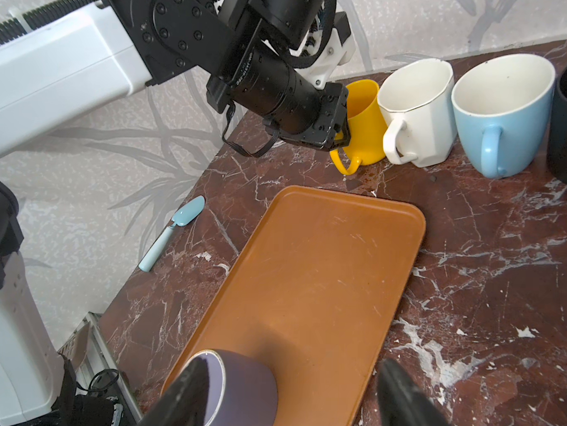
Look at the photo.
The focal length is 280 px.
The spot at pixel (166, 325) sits 514 mm from the camera.
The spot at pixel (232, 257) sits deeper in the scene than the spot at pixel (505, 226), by 216 mm.
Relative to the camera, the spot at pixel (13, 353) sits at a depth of 296 mm.
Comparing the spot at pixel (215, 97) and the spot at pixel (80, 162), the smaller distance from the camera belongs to the spot at pixel (215, 97).
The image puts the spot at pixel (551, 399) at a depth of 220 mm.
